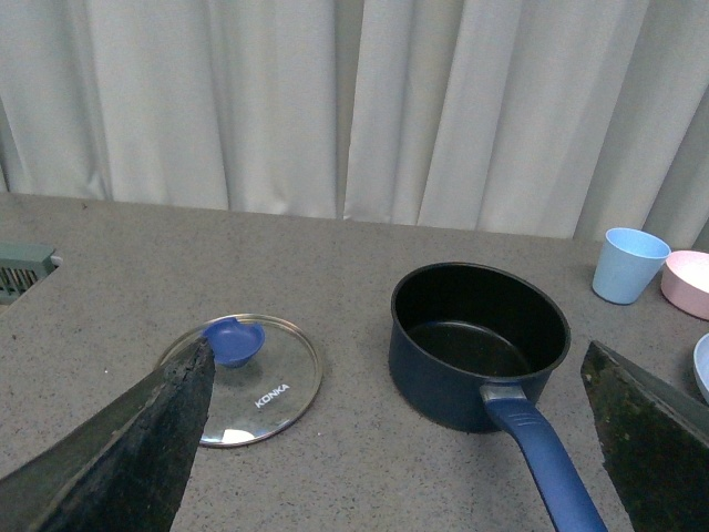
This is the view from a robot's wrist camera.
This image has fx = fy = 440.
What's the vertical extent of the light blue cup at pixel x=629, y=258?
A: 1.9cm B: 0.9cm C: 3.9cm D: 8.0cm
D
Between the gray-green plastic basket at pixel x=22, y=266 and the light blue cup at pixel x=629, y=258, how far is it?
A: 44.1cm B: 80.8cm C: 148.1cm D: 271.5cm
B
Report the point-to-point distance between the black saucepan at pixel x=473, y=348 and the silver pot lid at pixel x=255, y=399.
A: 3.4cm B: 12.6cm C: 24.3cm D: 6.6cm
C
